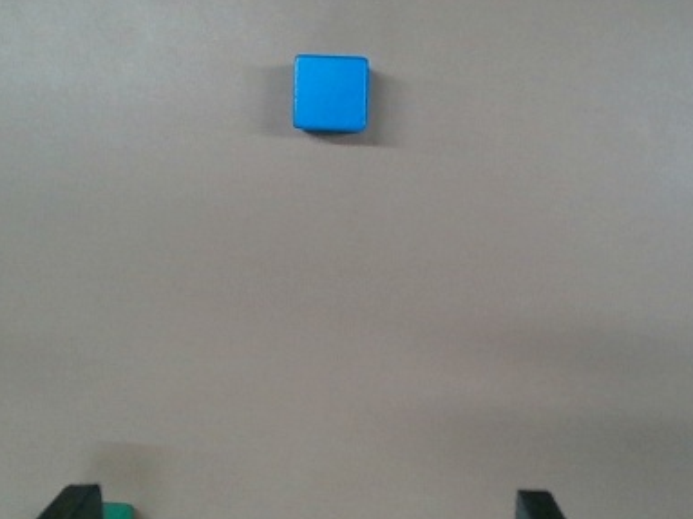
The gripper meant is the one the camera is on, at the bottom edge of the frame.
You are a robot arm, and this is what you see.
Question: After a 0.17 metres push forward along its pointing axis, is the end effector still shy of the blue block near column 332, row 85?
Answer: yep

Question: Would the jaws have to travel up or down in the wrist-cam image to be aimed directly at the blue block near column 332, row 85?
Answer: up

